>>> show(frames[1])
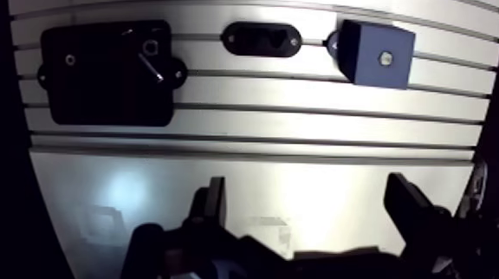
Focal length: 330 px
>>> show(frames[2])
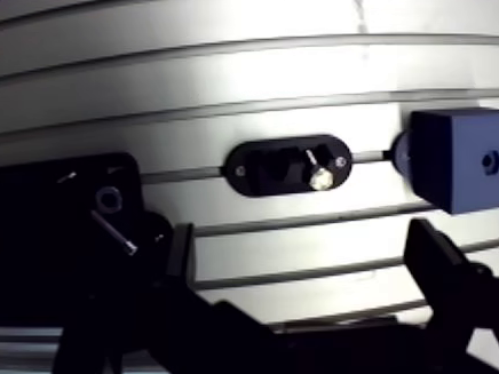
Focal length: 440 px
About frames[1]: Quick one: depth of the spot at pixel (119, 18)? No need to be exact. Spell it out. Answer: Four hundred eleven millimetres.
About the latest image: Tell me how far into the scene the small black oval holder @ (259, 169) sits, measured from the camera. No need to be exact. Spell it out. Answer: Three hundred forty-one millimetres.
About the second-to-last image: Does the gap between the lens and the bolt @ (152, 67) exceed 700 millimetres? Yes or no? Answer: No.
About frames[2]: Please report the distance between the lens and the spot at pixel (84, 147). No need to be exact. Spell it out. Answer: Three hundred forty-four millimetres.
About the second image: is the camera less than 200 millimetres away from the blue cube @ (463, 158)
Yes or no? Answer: No.
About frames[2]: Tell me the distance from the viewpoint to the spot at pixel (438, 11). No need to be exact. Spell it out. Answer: Three hundred thirty-nine millimetres.
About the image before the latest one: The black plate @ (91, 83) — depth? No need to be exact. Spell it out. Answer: Four hundred thirty-nine millimetres.
